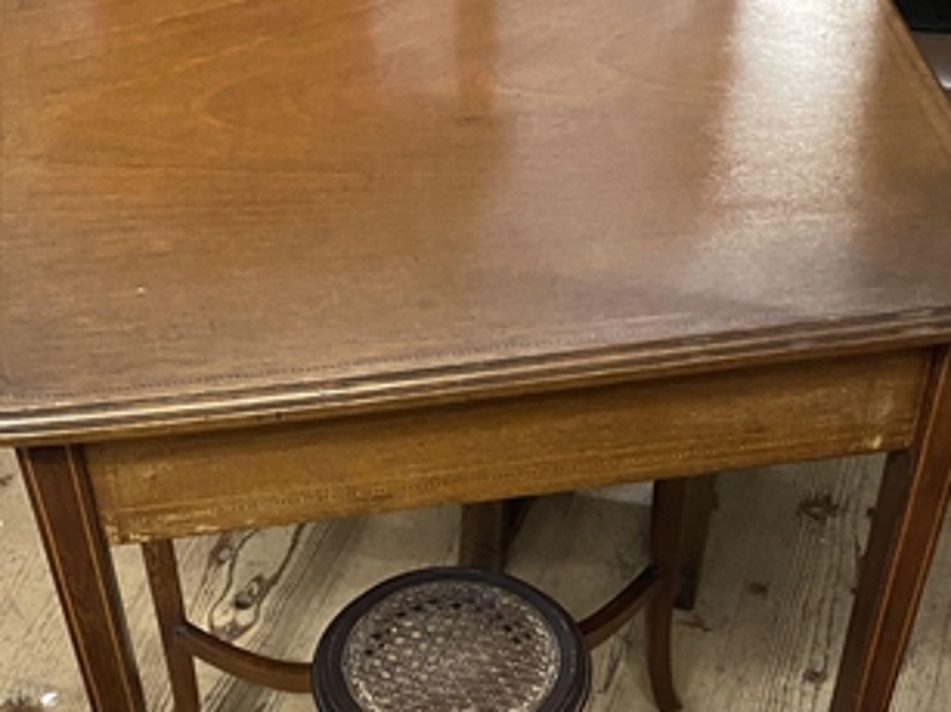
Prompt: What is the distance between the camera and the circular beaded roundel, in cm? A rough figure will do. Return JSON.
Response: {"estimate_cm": 144}

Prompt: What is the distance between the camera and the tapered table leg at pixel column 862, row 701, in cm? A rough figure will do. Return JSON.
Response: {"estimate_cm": 128}

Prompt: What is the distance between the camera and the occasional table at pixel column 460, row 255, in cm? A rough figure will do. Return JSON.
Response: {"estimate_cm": 112}

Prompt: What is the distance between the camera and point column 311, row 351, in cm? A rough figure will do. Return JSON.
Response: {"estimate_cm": 108}

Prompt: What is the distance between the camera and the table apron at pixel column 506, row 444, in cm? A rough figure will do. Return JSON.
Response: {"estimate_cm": 113}

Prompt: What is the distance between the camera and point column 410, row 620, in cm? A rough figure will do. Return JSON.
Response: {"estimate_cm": 147}

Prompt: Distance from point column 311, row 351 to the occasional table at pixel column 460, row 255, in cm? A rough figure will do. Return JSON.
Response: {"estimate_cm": 9}

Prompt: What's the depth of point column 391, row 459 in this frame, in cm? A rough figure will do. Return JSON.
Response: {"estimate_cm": 113}

